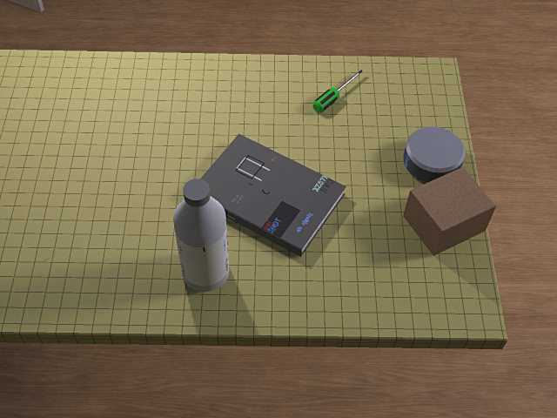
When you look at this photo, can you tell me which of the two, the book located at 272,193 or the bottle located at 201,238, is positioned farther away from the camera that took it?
book

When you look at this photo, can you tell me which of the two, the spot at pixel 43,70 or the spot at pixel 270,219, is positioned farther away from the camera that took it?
spot at pixel 43,70

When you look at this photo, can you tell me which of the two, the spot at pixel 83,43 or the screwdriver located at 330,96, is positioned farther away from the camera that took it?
spot at pixel 83,43

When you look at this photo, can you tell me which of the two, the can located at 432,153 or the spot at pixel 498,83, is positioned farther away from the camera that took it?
spot at pixel 498,83

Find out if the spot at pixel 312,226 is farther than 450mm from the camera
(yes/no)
yes

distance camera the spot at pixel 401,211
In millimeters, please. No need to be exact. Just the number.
1073

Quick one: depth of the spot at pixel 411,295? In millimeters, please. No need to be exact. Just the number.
997

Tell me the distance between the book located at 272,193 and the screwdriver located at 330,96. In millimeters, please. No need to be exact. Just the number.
202

